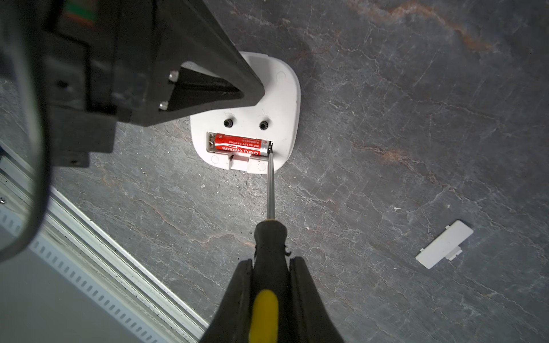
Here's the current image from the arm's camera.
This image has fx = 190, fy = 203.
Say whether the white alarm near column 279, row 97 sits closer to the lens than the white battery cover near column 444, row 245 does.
Yes.
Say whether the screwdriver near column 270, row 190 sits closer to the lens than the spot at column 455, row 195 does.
Yes.
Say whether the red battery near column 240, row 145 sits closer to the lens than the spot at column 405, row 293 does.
Yes.
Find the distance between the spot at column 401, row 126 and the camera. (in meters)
Its depth is about 0.178 meters.
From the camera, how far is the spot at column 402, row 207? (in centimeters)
I'd say 20.0 centimeters.
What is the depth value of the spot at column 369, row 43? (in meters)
Depth: 0.163 meters.
